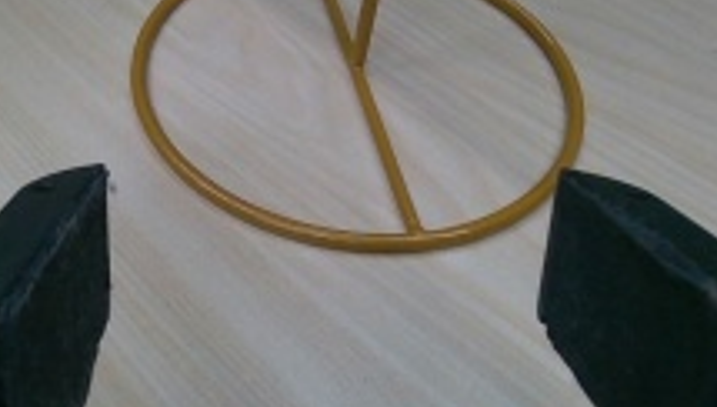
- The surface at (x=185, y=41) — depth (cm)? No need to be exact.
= 26
